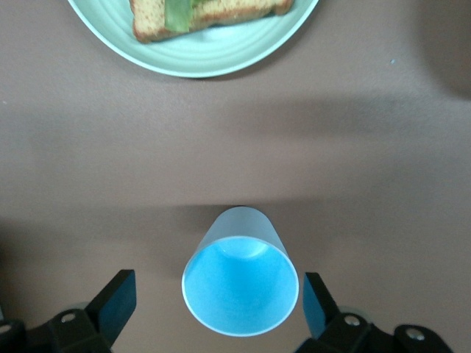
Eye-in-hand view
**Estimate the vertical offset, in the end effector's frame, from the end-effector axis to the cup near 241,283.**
Down by 3.4 cm.

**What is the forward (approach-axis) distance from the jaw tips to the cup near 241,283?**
7.7 cm.

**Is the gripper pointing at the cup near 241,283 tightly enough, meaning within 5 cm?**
Yep.

